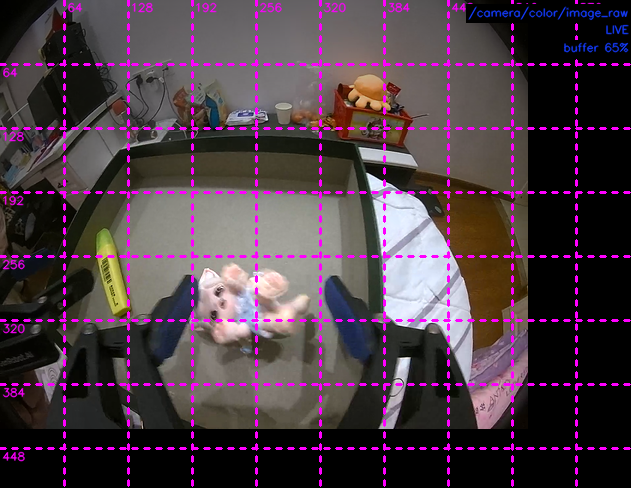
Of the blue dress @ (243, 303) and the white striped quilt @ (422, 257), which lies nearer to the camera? the blue dress
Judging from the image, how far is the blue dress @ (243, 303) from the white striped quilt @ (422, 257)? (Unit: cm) around 17.4cm
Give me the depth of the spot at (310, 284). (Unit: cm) around 15.6cm
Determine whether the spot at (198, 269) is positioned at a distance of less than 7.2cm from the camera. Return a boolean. false
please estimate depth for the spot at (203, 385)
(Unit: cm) around 11.7cm
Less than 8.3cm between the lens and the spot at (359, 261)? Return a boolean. false
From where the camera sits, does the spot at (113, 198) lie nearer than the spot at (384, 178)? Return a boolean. true
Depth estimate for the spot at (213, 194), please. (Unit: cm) around 21.7cm
